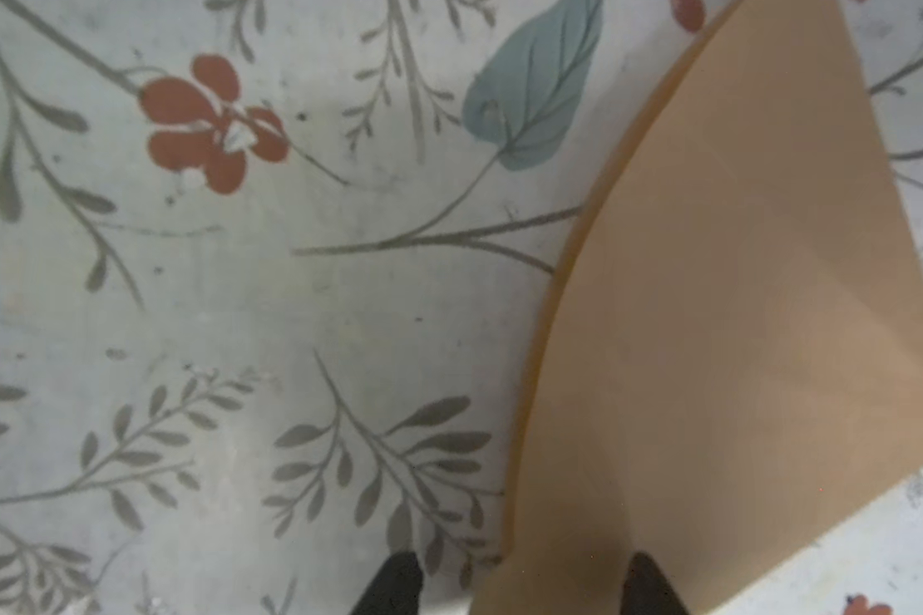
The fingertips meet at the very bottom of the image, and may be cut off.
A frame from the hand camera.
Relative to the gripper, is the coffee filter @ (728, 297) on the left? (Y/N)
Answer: N
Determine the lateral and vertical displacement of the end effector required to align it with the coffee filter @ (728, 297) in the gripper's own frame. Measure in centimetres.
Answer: Move the gripper 3.8 centimetres to the right and 3.7 centimetres up.
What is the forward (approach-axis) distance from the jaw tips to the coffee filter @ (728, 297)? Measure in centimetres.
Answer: I'd say 2.6 centimetres.
